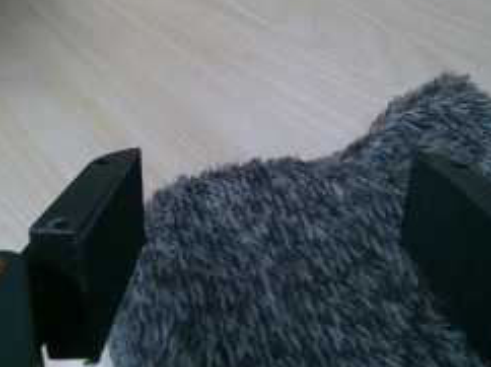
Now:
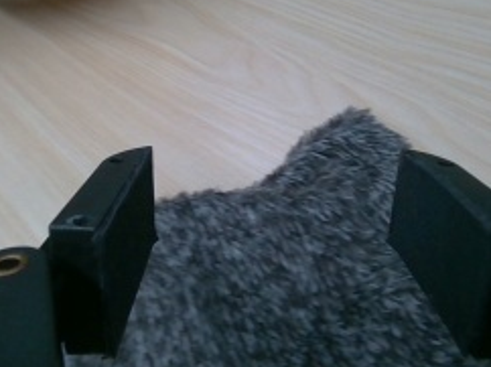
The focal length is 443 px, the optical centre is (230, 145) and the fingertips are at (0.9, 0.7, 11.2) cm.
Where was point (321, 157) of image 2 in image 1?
[414, 127]
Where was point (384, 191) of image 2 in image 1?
[489, 171]
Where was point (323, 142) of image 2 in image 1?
[417, 111]
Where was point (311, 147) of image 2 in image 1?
[402, 115]
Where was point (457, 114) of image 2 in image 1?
out of view
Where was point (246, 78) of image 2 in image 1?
[312, 34]
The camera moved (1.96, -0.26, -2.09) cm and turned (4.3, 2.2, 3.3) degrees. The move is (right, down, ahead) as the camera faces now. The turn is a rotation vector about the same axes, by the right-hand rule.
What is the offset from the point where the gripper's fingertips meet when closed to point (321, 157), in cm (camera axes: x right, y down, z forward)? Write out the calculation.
Same point in image 1: (414, 127)
Lens distortion: small
Without the rotation = (414, 127) rotated by (-4.3, -2.2, -3.3) degrees = (394, 150)
Disparity in x = 394 - 321 = 73 px
Pixels from centre = 394 - 230 = 164 px
Depth = (focal length · move right - pixels from centre · move ahead) / disparity = (443 · 1.96 - 164 · (-2.09)) / 73 = (868.28 - (-342.76)) / 73 = 1211.04 / 73 = 16.6 cm
Right of the camera = (x - centre x) · depth / focal length = (321 - 230) · 16.6 / 443 = 3.4 cm
Down from the camera = (y - centre y) · depth / focal length = (157 - 145) · 16.6 / 443 = 0.4 cm
From the fingertips = (right, down, depth) - fingertips = (3.4, 0.4, 16.6) - (0.9, 0.7, 11.2) = (2.5, -0.3, 5.4) cm
Is that point where the fingertips would close? no
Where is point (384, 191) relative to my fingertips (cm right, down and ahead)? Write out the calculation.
Same point in image 1: (489, 171)
Lens distortion: small
Without the rotation = (489, 171) rotated by (-4.3, -2.2, -3.3) degrees = (470, 189)
Disparity in x = 470 - 384 = 86 px
Pixels from centre = 470 - 230 = 240 px
Depth = (focal length · move right - pixels from centre · move ahead) / disparity = (443 · 1.96 - 240 · (-2.09)) / 86 = (868.28 - (-501.6)) / 86 = 1369.88 / 86 = 15.9 cm
Right of the camera = (x - centre x) · depth / focal length = (384 - 230) · 15.9 / 443 = 5.5 cm
Down from the camera = (y - centre y) · depth / focal length = (191 - 145) · 15.9 / 443 = 1.7 cm
From the fingertips = (right, down, depth) - fingertips = (5.5, 1.7, 15.9) - (0.9, 0.7, 11.2) = (4.6, 1.0, 4.7) cm
Is that point where the fingertips would close? no
